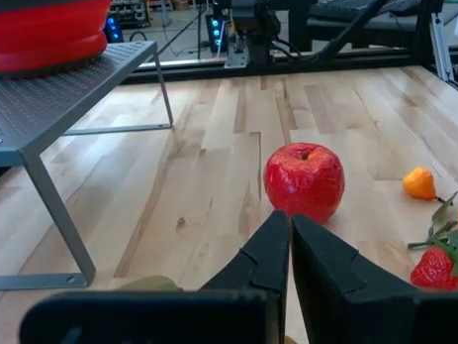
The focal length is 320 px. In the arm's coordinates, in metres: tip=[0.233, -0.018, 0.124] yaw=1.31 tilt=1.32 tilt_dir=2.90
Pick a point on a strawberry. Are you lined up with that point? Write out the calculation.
Strawberry: at (430, 275)
Spot straight below the gripper: below the image
Gap right in the image ≈ 0.111 m
Gap up in the image ≈ 0.074 m
Image right, in the arm's axes = (cos(yaw), sin(yaw)) = (cos(1.31), sin(1.31)) = (0.258, 0.966)
Image up, in the arm's axes = (-sin(yaw), cos(yaw)) = (-0.966, 0.258)
Move = gap right × image right + gap up × image up = 0.111 × (0.258, 0.966) + 0.074 × (-0.966, 0.258) = (-0.043, 0.126) m
Target = tip + move = (0.233, -0.018) + (-0.043, 0.126) = (0.190, 0.108) m
Distance to move = √((-0.043)² + 0.126²) = 0.133 m
Lined up (within 0.02 m)? 0.133 ≥ 0.02, so no
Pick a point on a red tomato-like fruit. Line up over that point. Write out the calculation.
Red tomato-like fruit: at (303, 176)
Spot straight below the gripper: below the image
Gap right in the image ≈ 0.022 m
Gap up in the image ≈ 0.153 m
Image right, in the arm's axes = (cos(yaw), sin(yaw)) = (cos(1.31), sin(1.31)) = (0.258, 0.966)
Image up, in the arm's axes = (-sin(yaw), cos(yaw)) = (-0.966, 0.258)
Move = gap right × image right + gap up × image up = 0.022 × (0.258, 0.966) + 0.153 × (-0.966, 0.258) = (-0.142, 0.061) m
Target = tip + move = (0.233, -0.018) + (-0.142, 0.061) = (0.091, 0.043) m
Distance to move = √((-0.142)² + 0.061²) = 0.155 m
Lined up already (within 0.02 m)? 0.155 ≥ 0.02, so no
